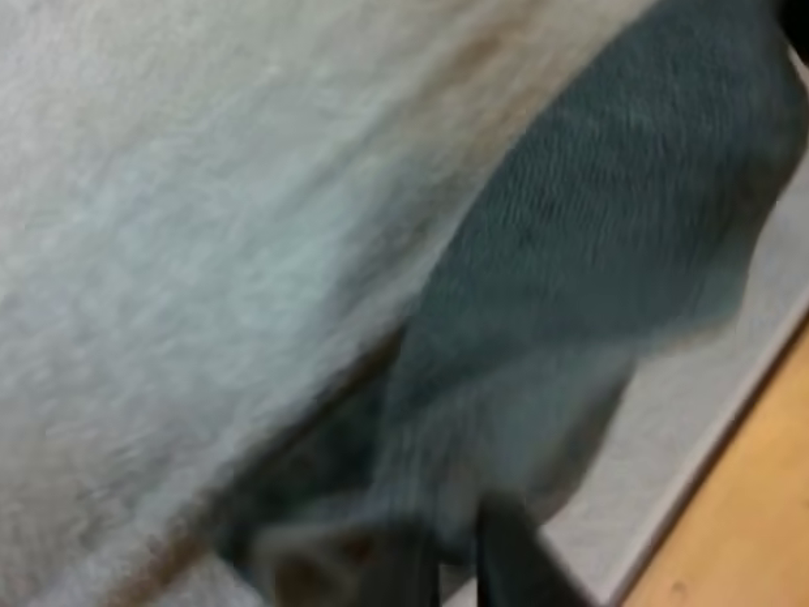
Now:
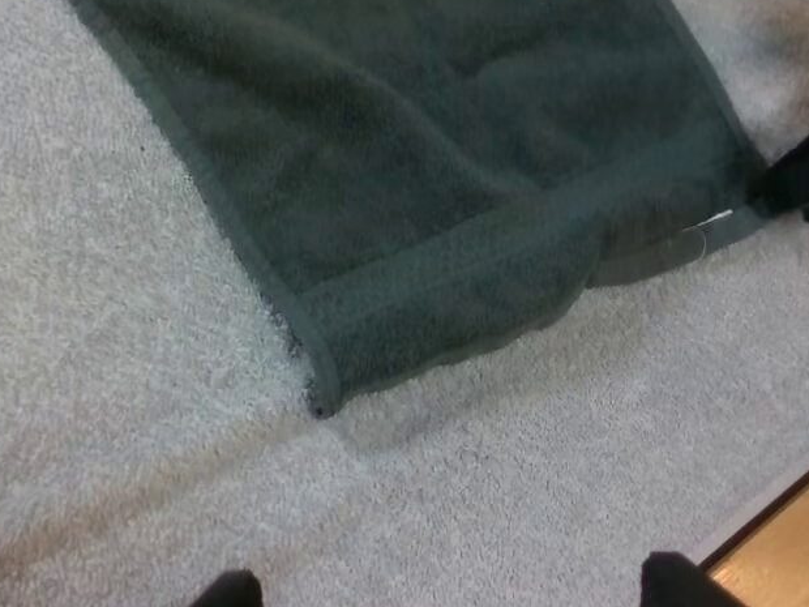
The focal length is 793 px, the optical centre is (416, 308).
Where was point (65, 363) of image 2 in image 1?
out of view
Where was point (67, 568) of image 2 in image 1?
out of view
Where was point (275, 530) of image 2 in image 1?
out of view
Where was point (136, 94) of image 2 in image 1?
out of view
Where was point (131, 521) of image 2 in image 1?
out of view
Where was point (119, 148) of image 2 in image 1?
out of view
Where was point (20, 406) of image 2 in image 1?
out of view
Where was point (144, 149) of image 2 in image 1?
out of view
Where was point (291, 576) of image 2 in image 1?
out of view
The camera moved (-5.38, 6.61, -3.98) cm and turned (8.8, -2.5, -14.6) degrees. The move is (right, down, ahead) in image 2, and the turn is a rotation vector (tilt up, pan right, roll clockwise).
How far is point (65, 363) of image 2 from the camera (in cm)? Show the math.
Same point in image 1: out of view, so can't triangulate
Depth by eye ≈ 28.1 cm
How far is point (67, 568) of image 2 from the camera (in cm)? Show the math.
Same point in image 1: out of view, so can't triangulate
Depth by eye ≈ 26.8 cm
